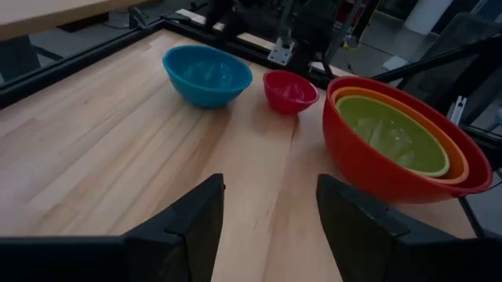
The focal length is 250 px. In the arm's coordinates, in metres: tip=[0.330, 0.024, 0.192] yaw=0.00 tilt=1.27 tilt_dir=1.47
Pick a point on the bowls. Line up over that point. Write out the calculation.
Bowls: pixel (205, 78)
Where the gripper would land: below the picture
Offset right in the picture ≈ -0.062 m
Offset up in the picture ≈ 0.388 m
Picture right, in the arm's axes = (cos(yaw), sin(yaw)) = (cos(0.00), sin(0.00)) = (1.000, 0.000)
Picture up, in the arm's axes = (-sin(yaw), cos(yaw)) = (0.000, 1.000)
Move = offset right × picture right + offset up × picture up = -0.062 × (1.000, 0.000) + 0.388 × (0.000, 1.000) = (-0.062, 0.388) m
Target = tip + move = (0.330, 0.024) + (-0.062, 0.388) = (0.268, 0.412) m
Distance to move = √((-0.062)² + 0.388²) = 0.393 m
Lined up before the move (within 0.02 m)? 0.393 ≥ 0.02, so no
